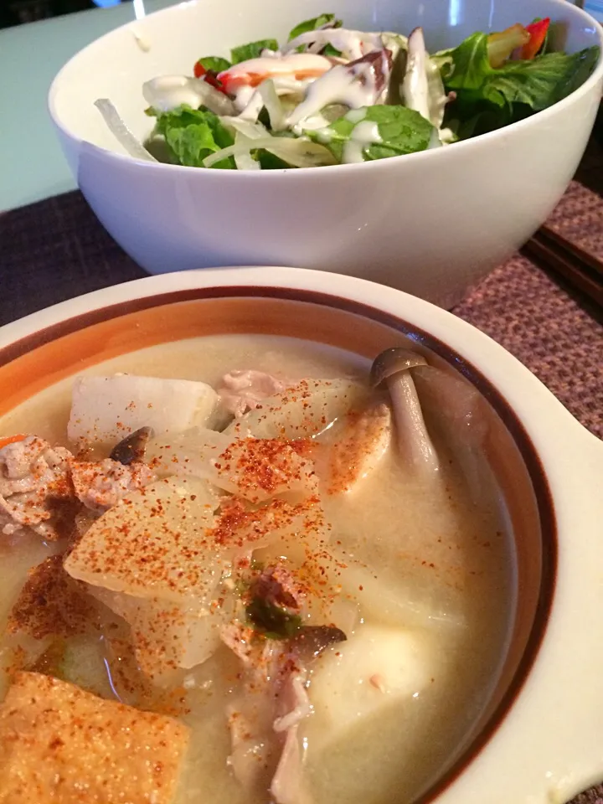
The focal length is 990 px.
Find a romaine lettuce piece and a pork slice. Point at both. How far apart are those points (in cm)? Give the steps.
Romaine lettuce piece: at (383, 132), depth ~ 30.8 cm
Pork slice: at (247, 389), depth ~ 29.3 cm
Gap in the image plane ~ 9.0 cm
Depth gap = 30.8 - 29.3 = 1.5 cm
Distance = sqrt(gap in the image plane**2 + depth gap**2) = sqrt(9.0**2 + 1.5**2) = 9.1 cm
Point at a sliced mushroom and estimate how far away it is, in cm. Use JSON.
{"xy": [405, 404], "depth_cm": 27.9}
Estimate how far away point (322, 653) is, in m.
0.24
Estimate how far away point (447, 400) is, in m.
0.27
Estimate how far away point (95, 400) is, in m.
0.28
